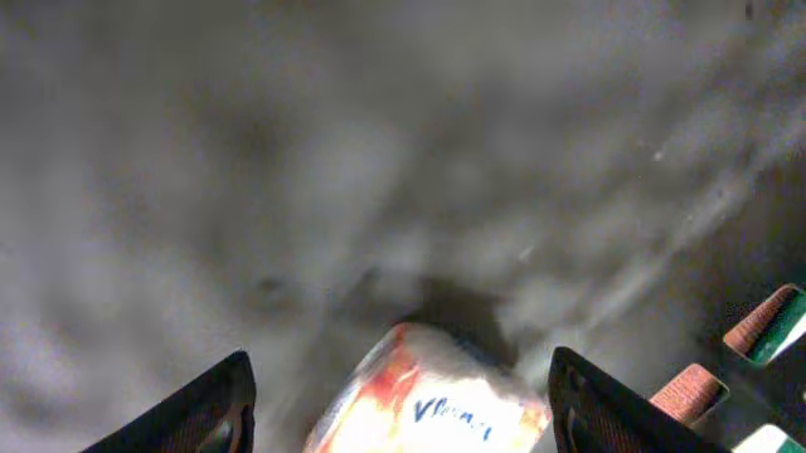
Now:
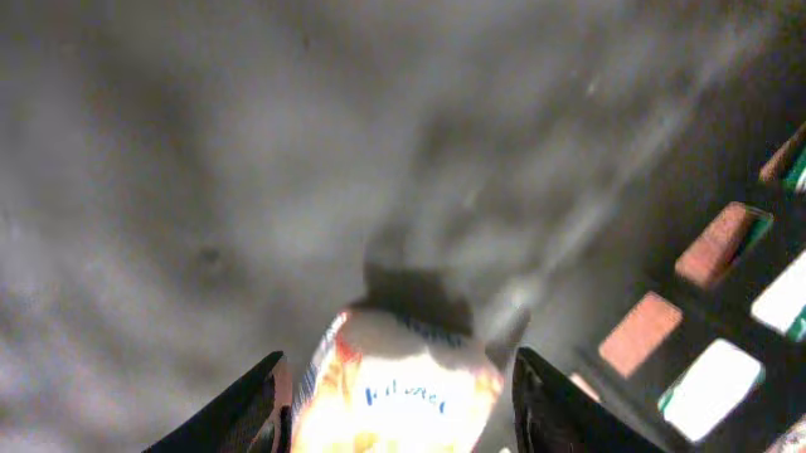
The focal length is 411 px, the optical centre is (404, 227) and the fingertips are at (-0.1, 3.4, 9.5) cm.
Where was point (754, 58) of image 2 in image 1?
out of view
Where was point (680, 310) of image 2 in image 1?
[726, 386]
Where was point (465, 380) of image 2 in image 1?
[512, 409]
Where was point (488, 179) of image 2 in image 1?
[544, 237]
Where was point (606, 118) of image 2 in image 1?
[668, 186]
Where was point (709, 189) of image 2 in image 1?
[760, 263]
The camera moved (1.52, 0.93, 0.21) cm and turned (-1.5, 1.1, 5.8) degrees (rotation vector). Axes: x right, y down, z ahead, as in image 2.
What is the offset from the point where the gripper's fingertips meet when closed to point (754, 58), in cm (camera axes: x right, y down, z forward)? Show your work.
In image 1: out of view, so can't triangulate
Depth by eye ≈ 12.6 cm
Right of the camera ≈ 10.9 cm
Down from the camera ≈ -5.3 cm
From the fingertips = (right, down, depth) - fingertips = (10.9, -5.3, 12.6) - (-0.1, 3.4, 9.5) = (11.0, -8.7, 3.1) cm
Between the fingers? no
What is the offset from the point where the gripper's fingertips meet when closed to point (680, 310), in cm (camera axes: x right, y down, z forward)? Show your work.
In image 1: (726, 386)
Lens distortion: small
Without the rotation = (726, 386) rotated by (1.5, -1.1, -5.8) degrees = (724, 339)
Disparity in x = 724 - 680 = 44 px
Pixels from centre = 724 - 404 = 320 px
Depth = (focal length · move right - pixels from centre · move ahead) / disparity = (411 · 1.52 - 320 · 0.21) / 44 = (624.72 - 67.2) / 44 = 557.52 / 44 = 12.7 cm
Right of the camera ≈ 8.7 cm
Down from the camera ≈ 2.6 cm
From the fingertips = (right, down, depth) - fingertips = (8.7, 2.6, 12.7) - (-0.1, 3.4, 9.5) = (8.8, -0.8, 3.2) cm
Between the fingers? no
